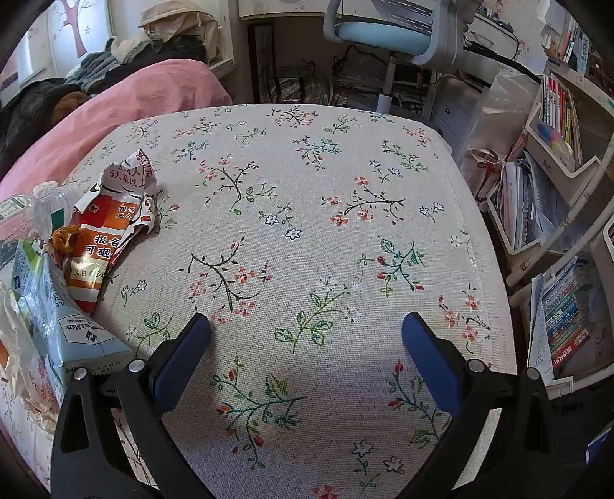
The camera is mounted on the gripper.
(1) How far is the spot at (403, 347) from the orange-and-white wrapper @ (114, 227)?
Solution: ~0.208 m.
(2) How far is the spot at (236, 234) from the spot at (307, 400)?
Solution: ~0.104 m.
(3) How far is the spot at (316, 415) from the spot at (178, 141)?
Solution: ~0.275 m.
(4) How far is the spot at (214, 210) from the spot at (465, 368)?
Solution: ~0.168 m.
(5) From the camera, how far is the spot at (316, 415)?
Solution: ~0.087 m.
